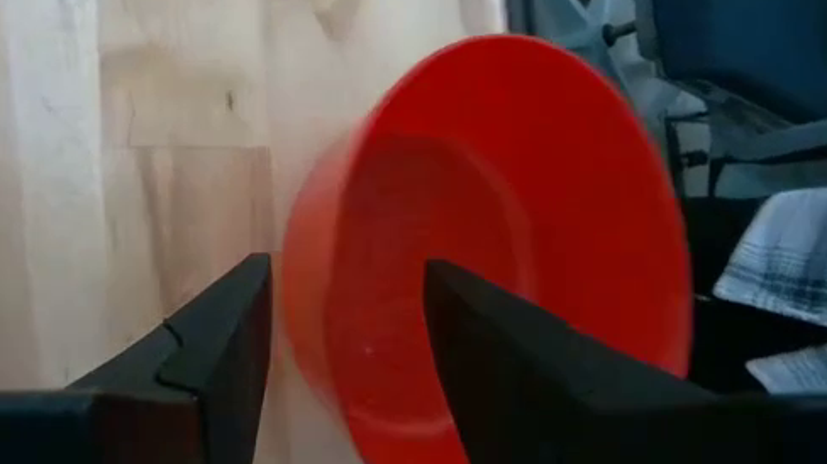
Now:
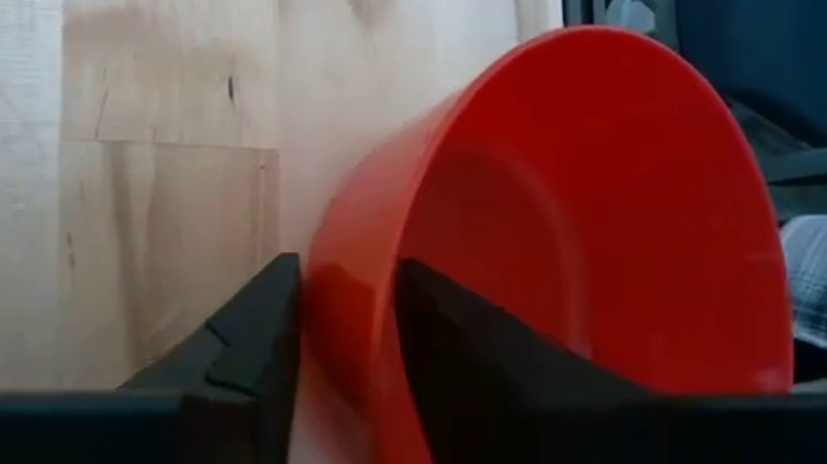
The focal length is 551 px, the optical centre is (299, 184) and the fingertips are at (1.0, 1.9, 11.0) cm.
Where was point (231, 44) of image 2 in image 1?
[227, 66]
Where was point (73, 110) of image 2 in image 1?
[110, 125]
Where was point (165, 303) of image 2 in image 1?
[187, 272]
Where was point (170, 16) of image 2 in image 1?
[178, 47]
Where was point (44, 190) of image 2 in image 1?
[92, 186]
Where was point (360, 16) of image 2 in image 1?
[331, 36]
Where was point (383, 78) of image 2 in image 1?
[353, 85]
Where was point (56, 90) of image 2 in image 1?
[97, 110]
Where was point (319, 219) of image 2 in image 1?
[290, 209]
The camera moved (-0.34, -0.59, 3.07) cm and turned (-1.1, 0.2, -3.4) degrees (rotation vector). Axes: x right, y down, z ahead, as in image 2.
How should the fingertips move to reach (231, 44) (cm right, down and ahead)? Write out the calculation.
Match in image 1: (227, 66)
Lens distortion: small
With the camera's turn undone = (227, 66) rotated by (1.1, -0.2, 3.4) degrees = (232, 51)
Shift in y = 51 - 44 = 7 px, too small to triangulate
Estimated depth ≈ 11.9 cm
Right of the camera = (x - centre x) · depth / focal length = (231 - 299) · 11.9 / 551 = -1.5 cm
Down from the camera = (y - centre y) · depth / focal length = (44 - 184) · 11.9 / 551 = -3.0 cm
Offset = (right, down, depth) - fingertips = (-1.5, -3.0, 11.9) - (1.0, 1.9, 11.0) = (-2.5, -4.9, 0.9) cm
If I closed now, would that point be between the fingertips? no
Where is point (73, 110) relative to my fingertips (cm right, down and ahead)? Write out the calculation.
Match in image 1: (110, 125)
Lens distortion: small
With the camera's turn undone = (110, 125) rotated by (1.1, -0.2, 3.4) degrees = (112, 103)
Shift in x = 112 - 73 = 39 px
Pixels from centre = 112 - 299 = -187 px
Depth = (focal length · move right - pixels from centre · move ahead) / shift = (551 · (-0.34) - (-187) · 3.07) / 39 = (-187.34 - (-574.09)) / 39 = 386.75 / 39 = 9.9 cm
Right of the camera = (x - centre x) · depth / focal length = (73 - 299) · 9.9 / 551 = -4.1 cm
Down from the camera = (y - centre y) · depth / focal length = (110 - 184) · 9.9 / 551 = -1.3 cm
Offset = (right, down, depth) - fingertips = (-4.1, -1.3, 9.9) - (1.0, 1.9, 11.0) = (-5.1, -3.2, -1.1) cm
If I closed now, would that point be between the fingertips? no
